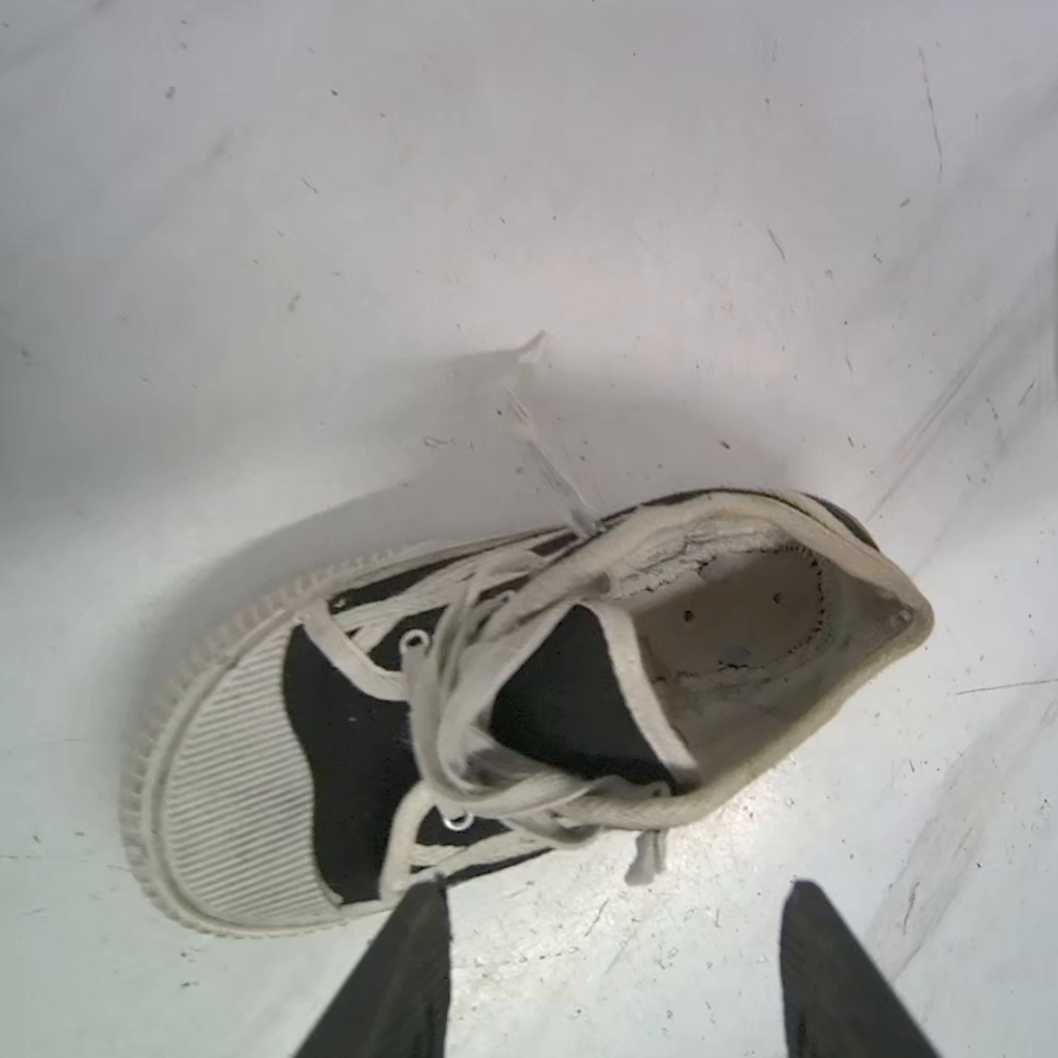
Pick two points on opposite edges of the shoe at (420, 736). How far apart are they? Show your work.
Real span ≈ 22.7 cm
Opposite edges: (122, 798), (927, 633)
Span in the image = √((927 − 122)² + (798 − 633)²) = 822 px
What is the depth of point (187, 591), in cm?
21.8
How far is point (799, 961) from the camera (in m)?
0.078
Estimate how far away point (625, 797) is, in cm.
17.5
